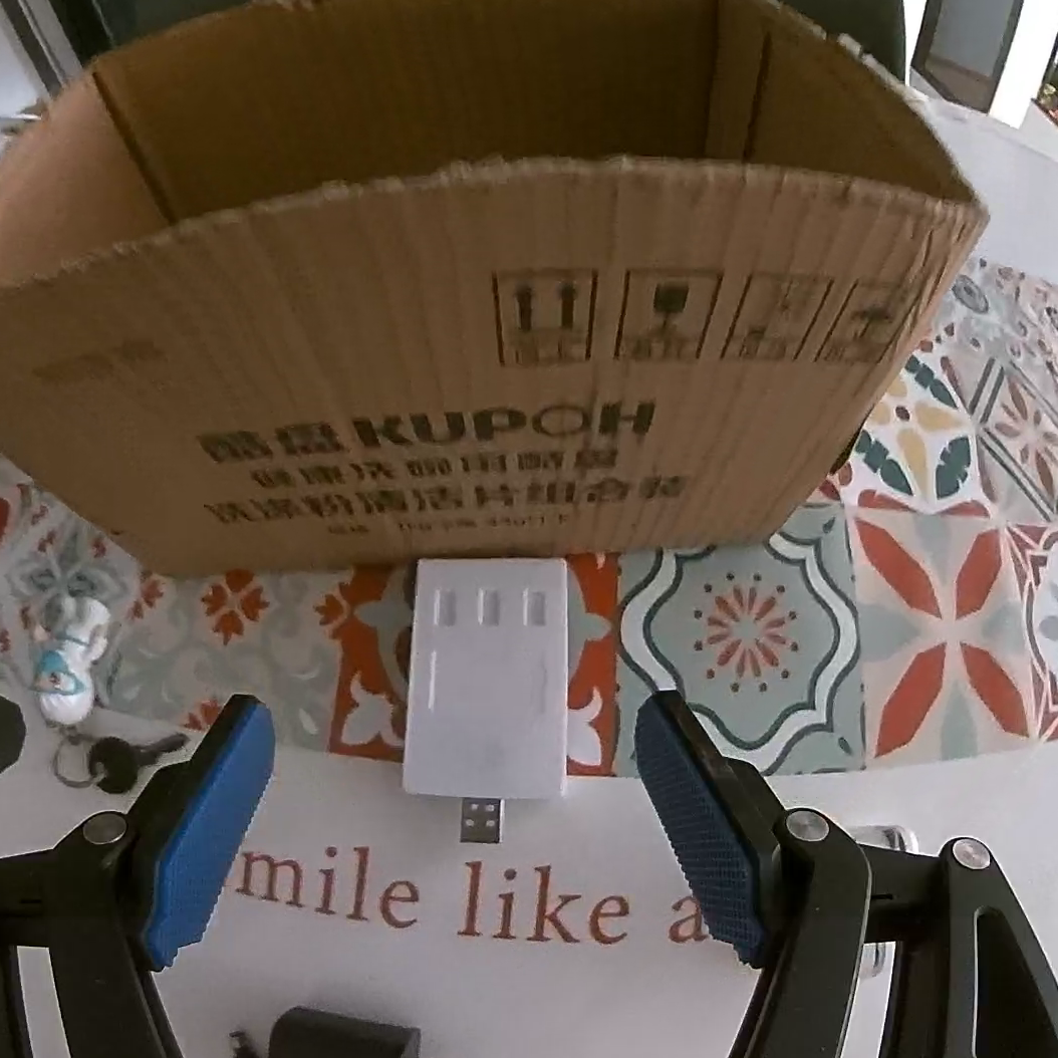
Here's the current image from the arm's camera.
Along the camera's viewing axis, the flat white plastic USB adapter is 181 millimeters out.
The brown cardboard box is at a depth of 120 millimeters.
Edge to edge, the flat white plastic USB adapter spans 48 millimeters.
